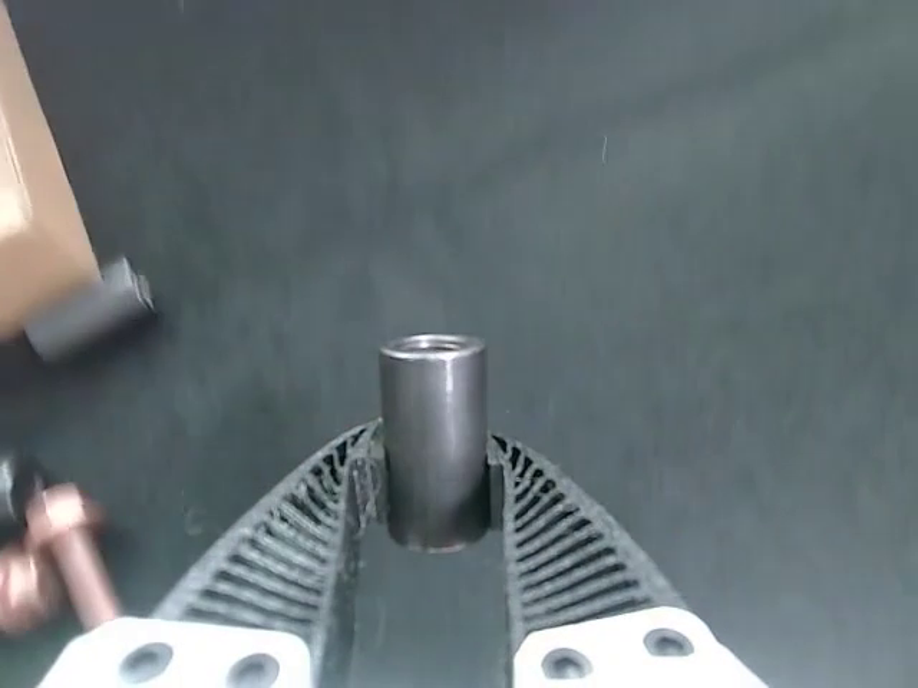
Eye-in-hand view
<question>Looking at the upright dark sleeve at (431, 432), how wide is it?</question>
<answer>approx. 0.7 inches</answer>
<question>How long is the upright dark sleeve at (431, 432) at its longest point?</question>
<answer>approx. 1.6 inches</answer>
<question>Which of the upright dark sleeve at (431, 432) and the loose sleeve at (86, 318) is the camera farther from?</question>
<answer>the loose sleeve</answer>
